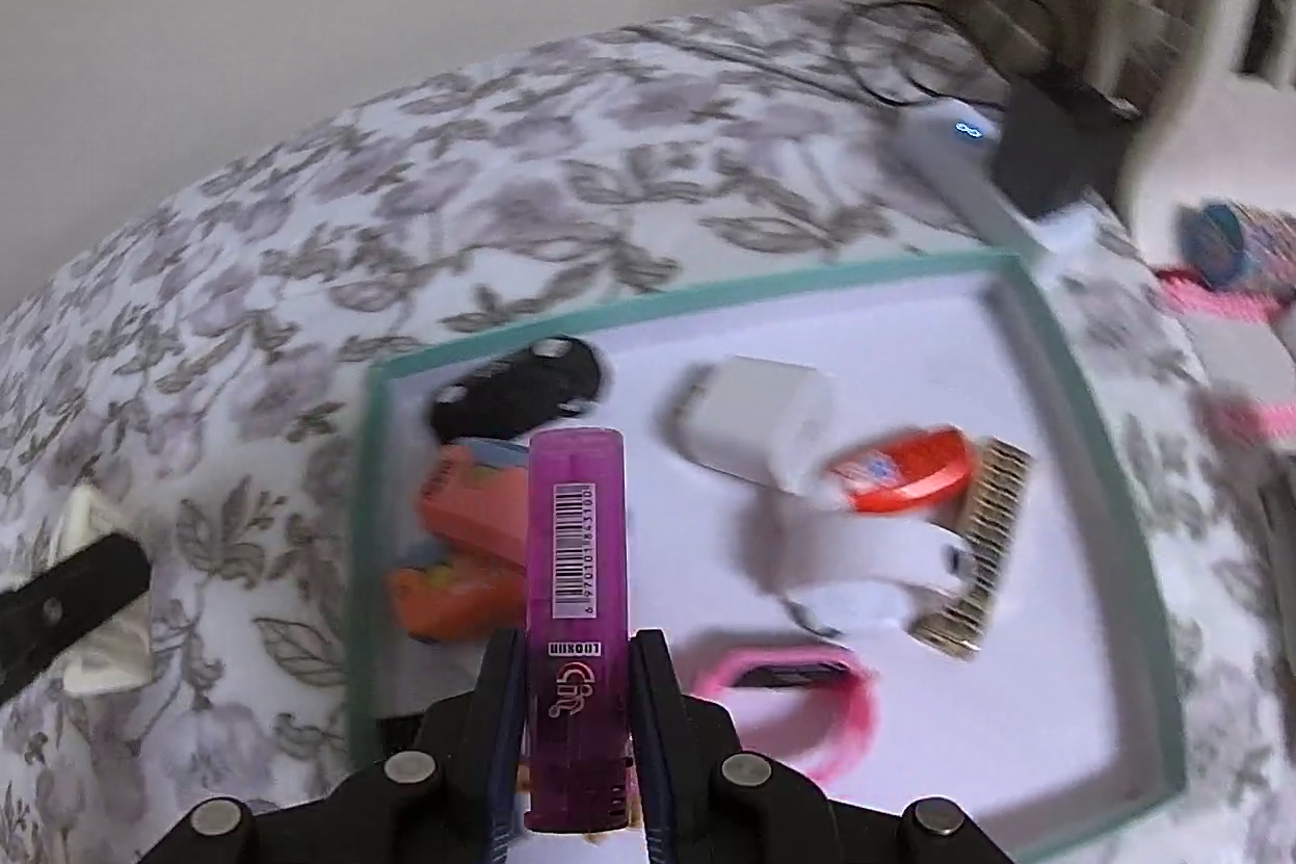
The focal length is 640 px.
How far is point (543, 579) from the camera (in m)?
0.119
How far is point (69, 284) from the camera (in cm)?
49.7
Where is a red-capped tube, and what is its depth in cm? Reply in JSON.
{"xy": [901, 468], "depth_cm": 20.1}
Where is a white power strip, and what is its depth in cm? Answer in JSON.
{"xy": [963, 146], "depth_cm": 24.7}
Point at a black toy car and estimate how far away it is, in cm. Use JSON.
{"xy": [520, 387], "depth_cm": 24.7}
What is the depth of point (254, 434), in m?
0.318
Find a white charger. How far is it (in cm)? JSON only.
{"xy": [750, 412], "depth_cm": 21.1}
